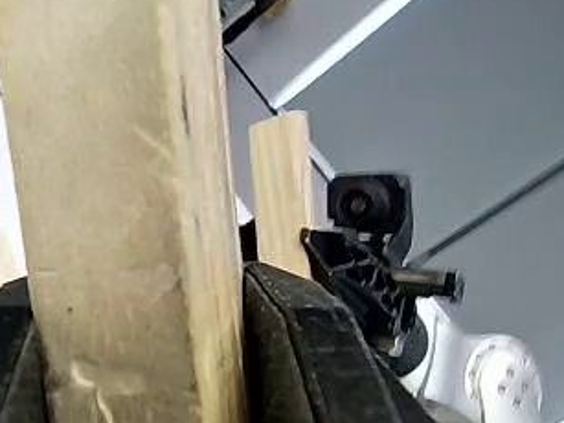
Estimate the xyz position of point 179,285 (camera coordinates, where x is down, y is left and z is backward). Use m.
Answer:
(0.009, 0.012, -0.063)

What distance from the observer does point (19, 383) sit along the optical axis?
60 millimetres

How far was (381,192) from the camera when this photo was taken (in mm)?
312

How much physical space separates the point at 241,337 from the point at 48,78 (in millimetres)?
43

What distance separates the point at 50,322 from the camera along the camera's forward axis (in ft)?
0.217

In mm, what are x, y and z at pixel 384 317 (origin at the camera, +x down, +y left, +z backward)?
(52, -49, -288)

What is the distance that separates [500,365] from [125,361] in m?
0.333

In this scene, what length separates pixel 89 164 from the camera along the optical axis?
6.5cm

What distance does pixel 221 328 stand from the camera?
70 mm

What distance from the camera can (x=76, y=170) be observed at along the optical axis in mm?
65

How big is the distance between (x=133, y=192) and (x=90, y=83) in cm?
1.4

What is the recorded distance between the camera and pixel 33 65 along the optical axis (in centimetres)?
6.5

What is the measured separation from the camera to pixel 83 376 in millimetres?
66

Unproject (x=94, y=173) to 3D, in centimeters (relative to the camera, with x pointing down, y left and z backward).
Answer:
(-0.5, 2.3, -6.5)

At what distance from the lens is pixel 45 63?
65mm
